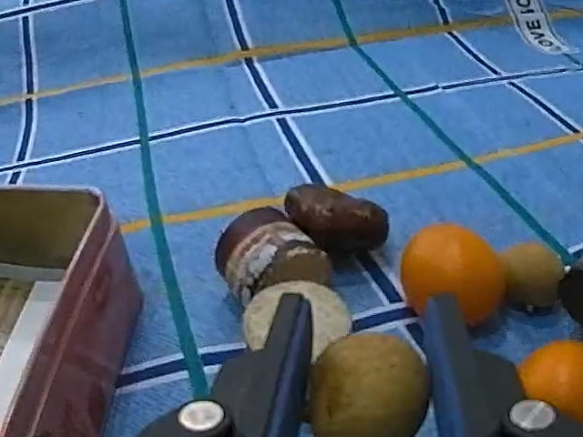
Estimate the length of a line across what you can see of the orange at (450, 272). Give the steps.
Actual span ~ 3.8 cm
Edge pixels: (400, 264), (506, 281)
Apparent span = sqrt((506 - 400)**2 + (281 - 264)**2) = 107 px
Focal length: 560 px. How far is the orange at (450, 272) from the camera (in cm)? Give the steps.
Distance from the camera = focal length * actual span / apparent span = 560 * 3.8 / 107 = 19.9 cm
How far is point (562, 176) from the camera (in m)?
0.272
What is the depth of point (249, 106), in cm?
32.6
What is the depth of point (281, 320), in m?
0.108
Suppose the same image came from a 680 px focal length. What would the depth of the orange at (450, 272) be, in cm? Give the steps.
Distance from the camera = focal length * actual span / apparent span = 680 * 3.8 / 107 = 24.1 cm
